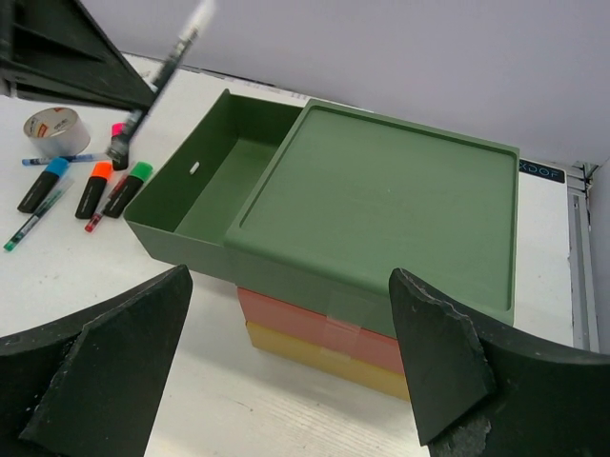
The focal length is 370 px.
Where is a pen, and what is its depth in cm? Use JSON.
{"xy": [64, 185], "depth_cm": 58.6}
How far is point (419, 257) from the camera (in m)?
0.256
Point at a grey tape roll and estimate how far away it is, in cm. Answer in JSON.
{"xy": [55, 130], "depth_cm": 60.8}
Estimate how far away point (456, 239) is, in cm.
26.5
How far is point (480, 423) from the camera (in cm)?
7.4
